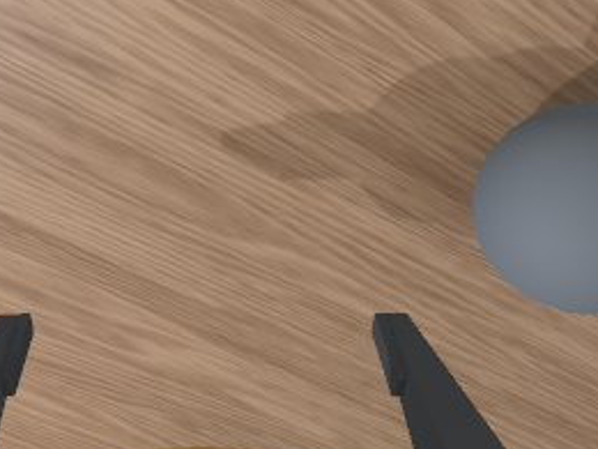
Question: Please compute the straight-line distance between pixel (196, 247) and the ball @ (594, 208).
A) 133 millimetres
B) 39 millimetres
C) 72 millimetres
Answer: A

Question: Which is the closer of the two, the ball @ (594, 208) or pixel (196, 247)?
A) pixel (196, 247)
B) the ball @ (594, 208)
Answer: B

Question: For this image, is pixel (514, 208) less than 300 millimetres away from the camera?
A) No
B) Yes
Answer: B

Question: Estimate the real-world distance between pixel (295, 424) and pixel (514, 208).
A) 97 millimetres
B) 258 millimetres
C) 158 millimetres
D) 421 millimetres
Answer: C

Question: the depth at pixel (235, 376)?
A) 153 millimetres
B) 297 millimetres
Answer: B

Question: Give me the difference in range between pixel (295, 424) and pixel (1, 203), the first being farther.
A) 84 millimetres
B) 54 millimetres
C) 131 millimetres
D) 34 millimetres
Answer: A

